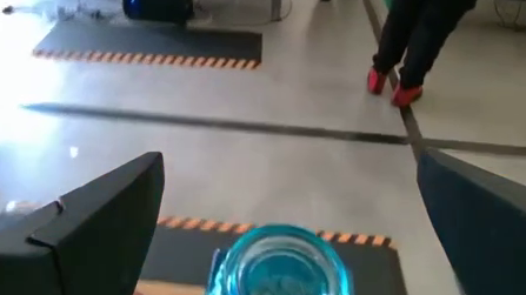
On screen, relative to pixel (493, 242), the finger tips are higher.
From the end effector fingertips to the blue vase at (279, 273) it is 54 millimetres.
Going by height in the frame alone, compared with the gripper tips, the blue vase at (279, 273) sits lower.
